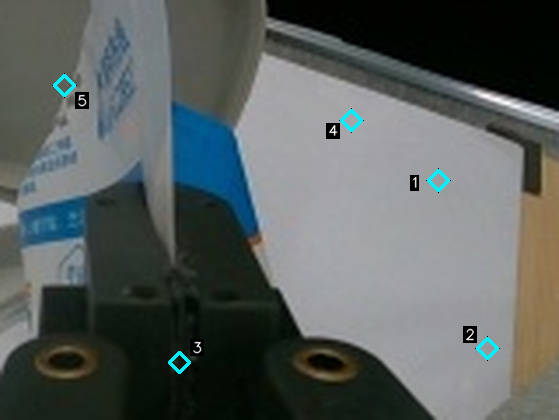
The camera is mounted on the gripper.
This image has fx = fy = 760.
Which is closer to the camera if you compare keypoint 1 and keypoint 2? Keypoint 2
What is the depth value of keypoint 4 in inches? 17.3 inches
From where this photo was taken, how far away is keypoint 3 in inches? 3.4 inches
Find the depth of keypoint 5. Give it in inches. 7.2 inches
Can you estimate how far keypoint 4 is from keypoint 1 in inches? 2.2 inches
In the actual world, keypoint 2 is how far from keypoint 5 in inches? 9.6 inches
